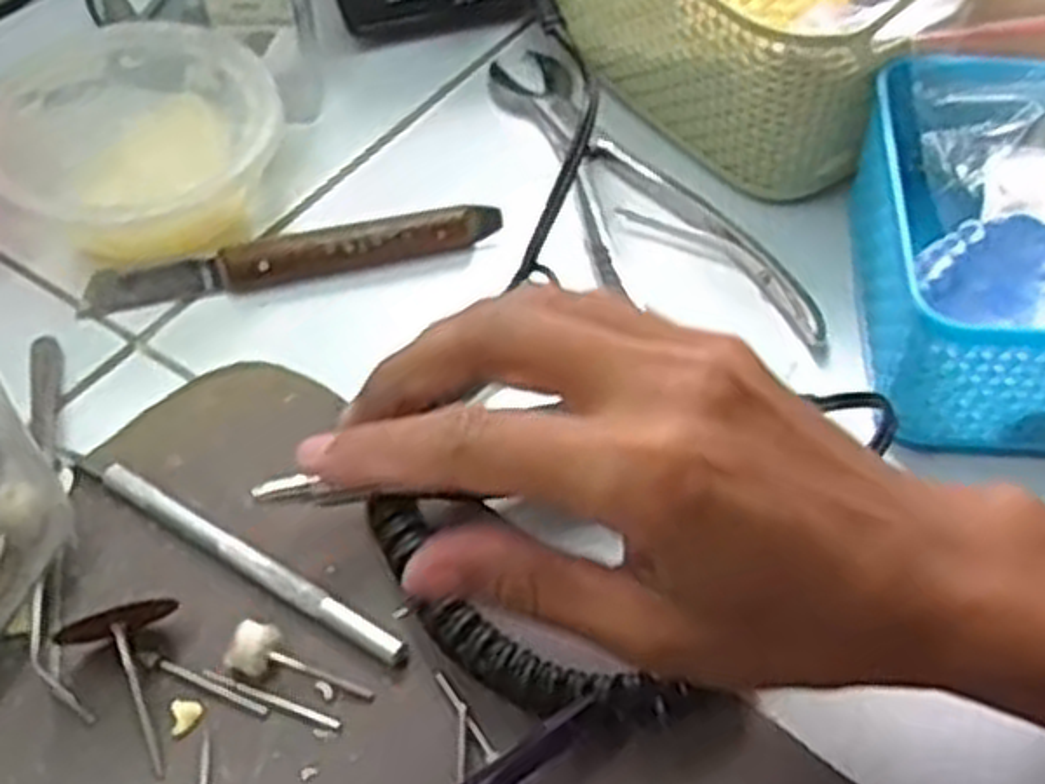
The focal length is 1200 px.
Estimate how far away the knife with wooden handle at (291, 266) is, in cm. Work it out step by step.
Edges: (83, 298), (501, 218)
Actual size: about 15.5 cm
Size in pixels = sqrt((501 - 83)^2 + (298 - 218)^2) = 426 px
Depth = focal length * actual size / size in pixels = 1200 * 15.5 / 426 = 43.7 cm
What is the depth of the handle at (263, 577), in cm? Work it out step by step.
Edges: (88, 463), (406, 660)
Actual size: about 11.3 cm
Size in pixels = sqrt((406 - 88)^2 + (660 - 463)^2) = 374 px
Depth = focal length * actual size / size in pixels = 1200 * 11.3 / 374 = 36.3 cm
